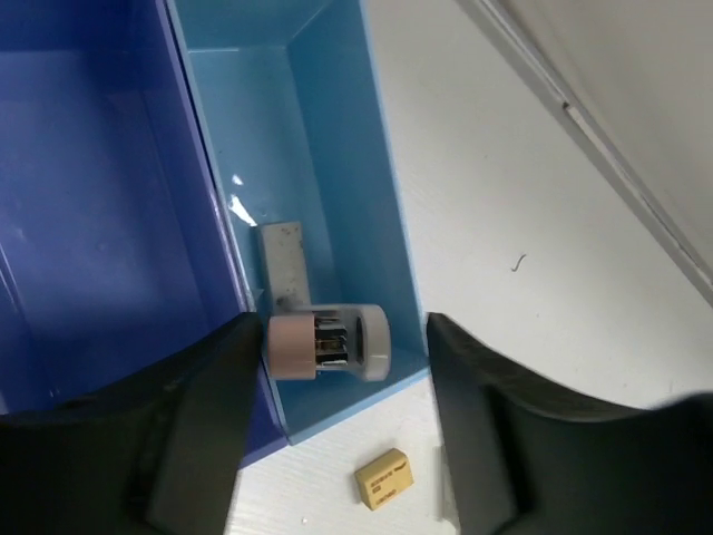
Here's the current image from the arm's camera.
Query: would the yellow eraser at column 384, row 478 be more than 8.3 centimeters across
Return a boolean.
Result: false
